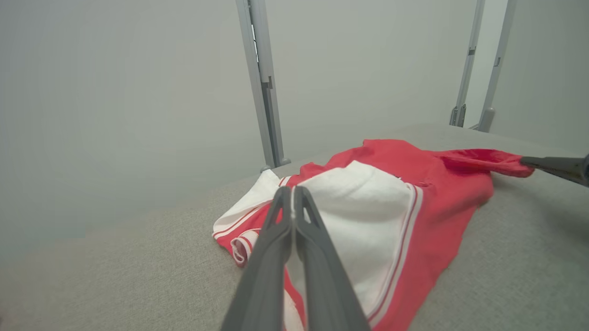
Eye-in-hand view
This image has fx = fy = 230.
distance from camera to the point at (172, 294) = 20.8 centimetres.
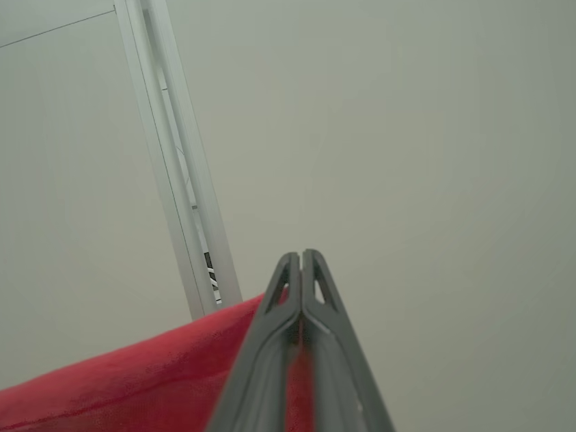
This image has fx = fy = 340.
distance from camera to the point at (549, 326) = 40.8 centimetres.
